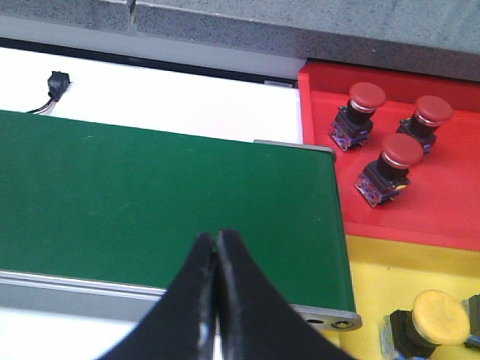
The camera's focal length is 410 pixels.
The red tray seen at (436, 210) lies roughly 391 millimeters from the fingertips.
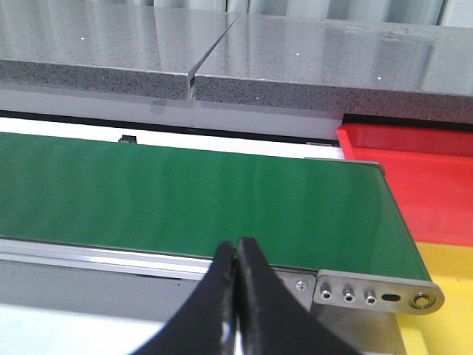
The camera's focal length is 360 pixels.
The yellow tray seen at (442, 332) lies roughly 246 millimeters from the fingertips.
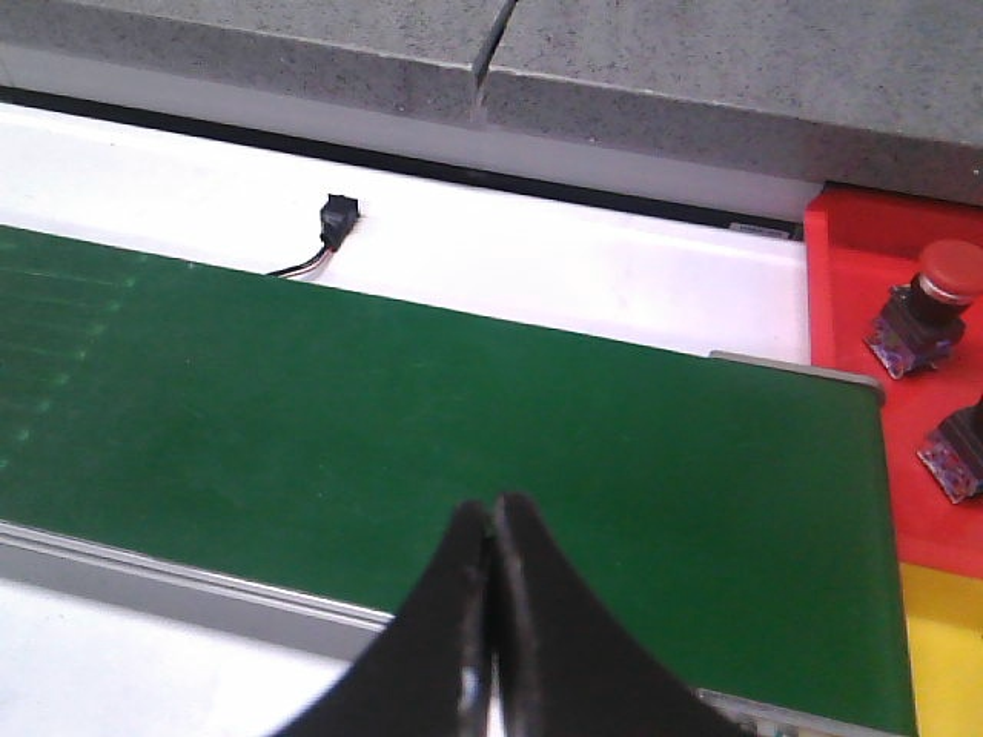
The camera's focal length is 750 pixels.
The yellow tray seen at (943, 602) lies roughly 310 millimeters from the fingertips.
